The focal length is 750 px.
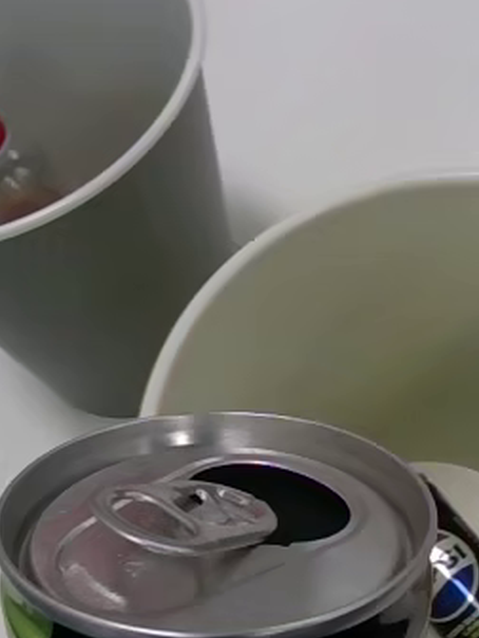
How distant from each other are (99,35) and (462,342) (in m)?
0.267

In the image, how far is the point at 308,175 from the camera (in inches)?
23.44

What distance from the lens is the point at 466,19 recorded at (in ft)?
2.139

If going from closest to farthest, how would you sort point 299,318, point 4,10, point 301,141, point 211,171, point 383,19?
point 299,318 < point 211,171 < point 4,10 < point 301,141 < point 383,19

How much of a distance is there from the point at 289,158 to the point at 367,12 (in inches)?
6.55

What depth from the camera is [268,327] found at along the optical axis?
1.007 feet

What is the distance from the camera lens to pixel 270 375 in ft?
1.069

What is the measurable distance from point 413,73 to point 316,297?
38.4cm

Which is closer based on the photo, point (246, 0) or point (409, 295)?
point (409, 295)

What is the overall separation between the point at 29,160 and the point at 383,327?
218 mm

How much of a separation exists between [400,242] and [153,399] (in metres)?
0.117

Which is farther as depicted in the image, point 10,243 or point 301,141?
point 301,141

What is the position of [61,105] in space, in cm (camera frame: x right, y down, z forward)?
(-11.0, -13.0, 48.2)

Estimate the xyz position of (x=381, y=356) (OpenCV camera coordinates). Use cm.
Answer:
(6.7, 1.9, 36.0)

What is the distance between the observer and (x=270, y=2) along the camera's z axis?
709mm

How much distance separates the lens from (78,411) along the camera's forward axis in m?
0.525

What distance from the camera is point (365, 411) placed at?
396 millimetres

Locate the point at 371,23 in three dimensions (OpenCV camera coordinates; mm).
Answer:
(110, -245, 670)

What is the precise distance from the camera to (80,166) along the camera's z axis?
50.1cm

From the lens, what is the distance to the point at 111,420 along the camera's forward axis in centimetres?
51.4

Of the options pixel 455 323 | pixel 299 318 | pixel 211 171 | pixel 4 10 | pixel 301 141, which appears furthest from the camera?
pixel 301 141

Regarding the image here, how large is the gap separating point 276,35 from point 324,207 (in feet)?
1.473

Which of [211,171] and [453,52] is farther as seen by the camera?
[453,52]
